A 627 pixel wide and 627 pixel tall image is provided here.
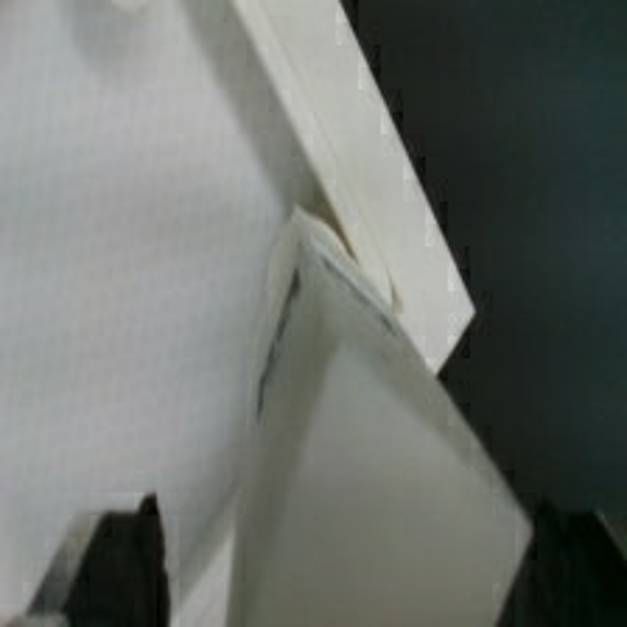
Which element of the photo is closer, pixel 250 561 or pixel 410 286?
pixel 250 561

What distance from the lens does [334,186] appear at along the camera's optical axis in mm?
164

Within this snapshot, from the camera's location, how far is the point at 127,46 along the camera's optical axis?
17.5cm

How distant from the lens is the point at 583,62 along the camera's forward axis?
0.196 meters

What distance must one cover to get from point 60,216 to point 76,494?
2.64 inches

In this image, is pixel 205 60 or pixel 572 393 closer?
pixel 205 60

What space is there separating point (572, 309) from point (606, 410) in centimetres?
3.5

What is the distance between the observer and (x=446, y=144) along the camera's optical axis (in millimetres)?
193

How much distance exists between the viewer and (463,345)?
204 mm

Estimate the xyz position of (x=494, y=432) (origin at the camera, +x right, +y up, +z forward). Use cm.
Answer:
(8.4, -3.3, 21.1)

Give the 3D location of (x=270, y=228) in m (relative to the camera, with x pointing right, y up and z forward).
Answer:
(-0.020, 0.019, 0.189)

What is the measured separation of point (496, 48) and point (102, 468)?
198 mm

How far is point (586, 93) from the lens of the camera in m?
0.198

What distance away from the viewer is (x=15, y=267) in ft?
0.588

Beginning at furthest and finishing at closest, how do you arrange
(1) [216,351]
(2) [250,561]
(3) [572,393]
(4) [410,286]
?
(3) [572,393]
(1) [216,351]
(4) [410,286]
(2) [250,561]

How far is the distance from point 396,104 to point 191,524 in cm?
13.8

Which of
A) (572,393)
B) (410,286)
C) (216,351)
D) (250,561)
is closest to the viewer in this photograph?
(250,561)

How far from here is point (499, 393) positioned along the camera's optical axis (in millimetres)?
209

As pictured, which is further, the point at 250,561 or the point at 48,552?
the point at 48,552

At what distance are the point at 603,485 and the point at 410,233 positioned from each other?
13.5 cm

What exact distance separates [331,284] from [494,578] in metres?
0.041

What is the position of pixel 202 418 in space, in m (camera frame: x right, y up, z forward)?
(-0.051, -0.027, 0.194)

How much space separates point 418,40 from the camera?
0.187 meters
